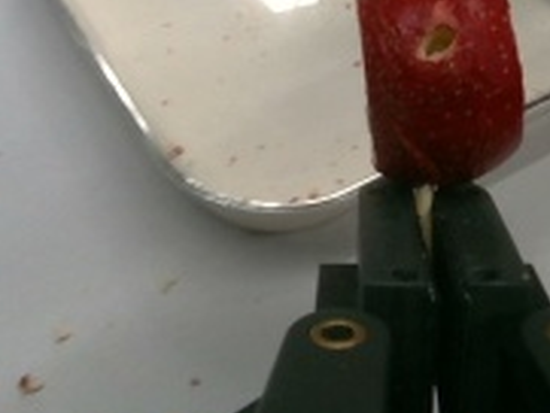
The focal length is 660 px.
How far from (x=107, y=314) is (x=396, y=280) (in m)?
0.084

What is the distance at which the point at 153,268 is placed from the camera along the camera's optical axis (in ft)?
0.491

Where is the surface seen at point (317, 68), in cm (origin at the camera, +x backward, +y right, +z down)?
(-18.5, 1.2, -3.9)

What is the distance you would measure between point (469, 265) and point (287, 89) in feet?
0.369

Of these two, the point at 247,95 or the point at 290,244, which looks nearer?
the point at 290,244

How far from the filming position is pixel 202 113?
0.174m

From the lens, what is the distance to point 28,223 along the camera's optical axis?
0.156 metres

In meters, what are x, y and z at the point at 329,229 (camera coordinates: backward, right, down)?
(-0.156, 0.013, 0.005)

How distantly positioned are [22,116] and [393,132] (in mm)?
118

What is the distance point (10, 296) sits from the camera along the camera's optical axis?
0.145 m

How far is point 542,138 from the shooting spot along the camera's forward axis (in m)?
0.176

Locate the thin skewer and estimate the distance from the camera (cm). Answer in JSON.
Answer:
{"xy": [423, 204], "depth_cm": 9.4}

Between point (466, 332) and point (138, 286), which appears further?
point (138, 286)

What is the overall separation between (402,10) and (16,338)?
0.335 feet

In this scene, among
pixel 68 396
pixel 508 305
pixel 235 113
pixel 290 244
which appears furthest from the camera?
pixel 235 113

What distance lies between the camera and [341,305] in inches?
3.28

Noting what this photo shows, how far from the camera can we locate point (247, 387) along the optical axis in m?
0.134

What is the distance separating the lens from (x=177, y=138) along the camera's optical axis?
16.9 centimetres
